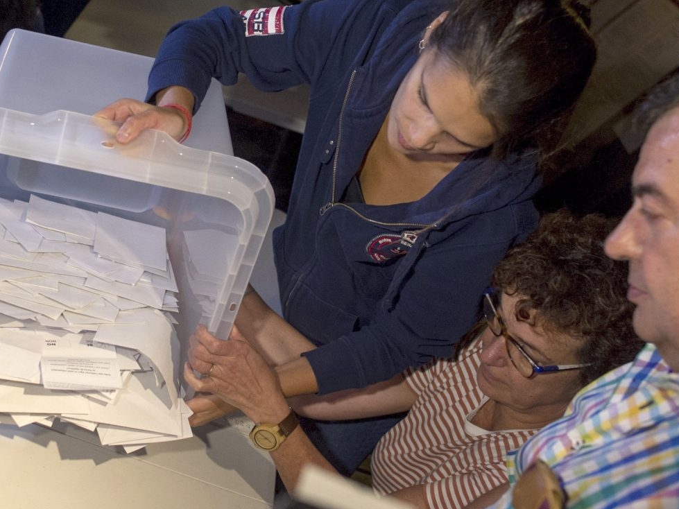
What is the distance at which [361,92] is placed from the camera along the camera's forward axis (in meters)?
1.41

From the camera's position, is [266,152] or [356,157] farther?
[266,152]

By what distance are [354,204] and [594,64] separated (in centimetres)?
46

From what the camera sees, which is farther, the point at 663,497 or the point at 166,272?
the point at 166,272

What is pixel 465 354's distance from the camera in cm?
157

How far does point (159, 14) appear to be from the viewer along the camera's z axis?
8.35 feet

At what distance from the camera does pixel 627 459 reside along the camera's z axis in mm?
849

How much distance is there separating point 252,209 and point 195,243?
0.99ft

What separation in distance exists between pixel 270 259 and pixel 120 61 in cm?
60

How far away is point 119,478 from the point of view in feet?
4.28

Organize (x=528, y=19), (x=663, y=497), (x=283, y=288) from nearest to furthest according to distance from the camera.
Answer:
1. (x=663, y=497)
2. (x=528, y=19)
3. (x=283, y=288)

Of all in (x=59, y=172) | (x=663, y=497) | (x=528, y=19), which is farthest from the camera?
(x=59, y=172)

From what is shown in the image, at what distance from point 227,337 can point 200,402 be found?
137mm

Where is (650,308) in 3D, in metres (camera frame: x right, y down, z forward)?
(0.32, 0.06, 0.87)

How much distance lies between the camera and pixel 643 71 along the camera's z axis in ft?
9.40

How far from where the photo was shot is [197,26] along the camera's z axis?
1473mm

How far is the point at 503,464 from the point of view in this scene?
4.63ft

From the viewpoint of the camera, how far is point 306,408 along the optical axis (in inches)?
67.3

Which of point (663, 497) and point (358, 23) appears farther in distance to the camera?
point (358, 23)

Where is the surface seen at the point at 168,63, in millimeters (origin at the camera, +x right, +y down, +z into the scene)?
(-282, -316, 1347)

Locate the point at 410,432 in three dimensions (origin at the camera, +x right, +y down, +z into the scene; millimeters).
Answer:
(138, 349, 1627)

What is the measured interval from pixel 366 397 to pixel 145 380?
56 centimetres

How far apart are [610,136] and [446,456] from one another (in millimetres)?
1801
